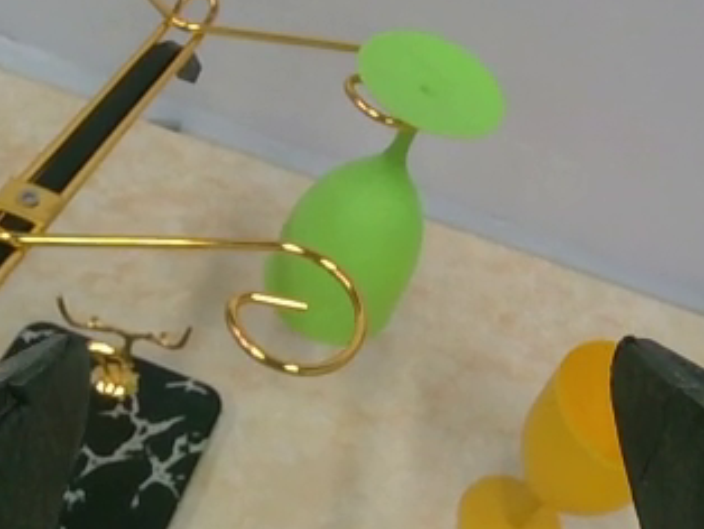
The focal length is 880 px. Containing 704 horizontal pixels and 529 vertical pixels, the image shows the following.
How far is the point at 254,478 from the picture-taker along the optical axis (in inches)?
22.52

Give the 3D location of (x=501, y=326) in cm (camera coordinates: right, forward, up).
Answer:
(12.1, 71.2, -4.9)

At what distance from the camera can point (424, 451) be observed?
2.027 feet

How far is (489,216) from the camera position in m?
0.780

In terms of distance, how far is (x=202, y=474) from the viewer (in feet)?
1.852

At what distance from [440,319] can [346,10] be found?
25.3 cm

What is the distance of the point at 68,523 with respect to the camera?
505 millimetres

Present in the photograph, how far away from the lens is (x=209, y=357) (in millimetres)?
622

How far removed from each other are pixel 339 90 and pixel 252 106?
83 mm

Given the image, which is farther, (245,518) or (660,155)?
(660,155)

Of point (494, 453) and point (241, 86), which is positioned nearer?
point (494, 453)

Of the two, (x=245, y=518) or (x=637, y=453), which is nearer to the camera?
(x=637, y=453)

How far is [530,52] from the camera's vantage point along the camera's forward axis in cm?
66.6

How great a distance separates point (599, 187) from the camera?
2.419ft

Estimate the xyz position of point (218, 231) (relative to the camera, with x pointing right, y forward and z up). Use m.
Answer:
(-0.105, 0.696, 0.026)

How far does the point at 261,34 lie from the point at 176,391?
0.960 ft

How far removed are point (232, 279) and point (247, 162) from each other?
0.131 metres
